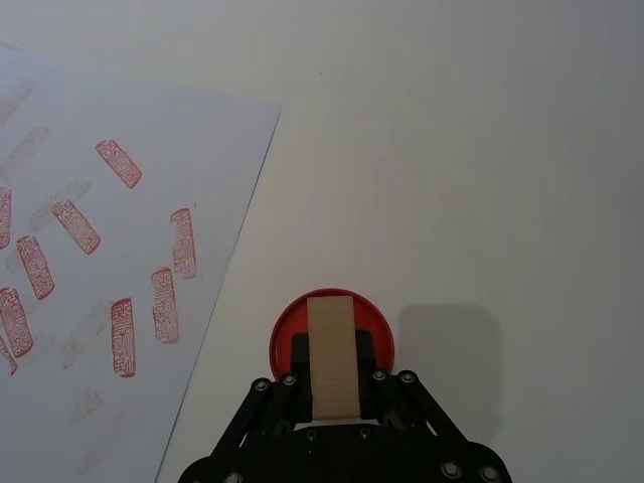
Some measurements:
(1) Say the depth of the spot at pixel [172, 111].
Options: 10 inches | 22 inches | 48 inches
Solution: 10 inches
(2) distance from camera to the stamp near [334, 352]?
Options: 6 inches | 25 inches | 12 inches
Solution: 6 inches
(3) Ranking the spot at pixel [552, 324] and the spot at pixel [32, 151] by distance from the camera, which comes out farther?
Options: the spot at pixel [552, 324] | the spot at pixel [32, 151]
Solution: the spot at pixel [32, 151]
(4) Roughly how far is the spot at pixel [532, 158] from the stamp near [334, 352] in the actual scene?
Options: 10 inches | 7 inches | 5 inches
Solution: 7 inches
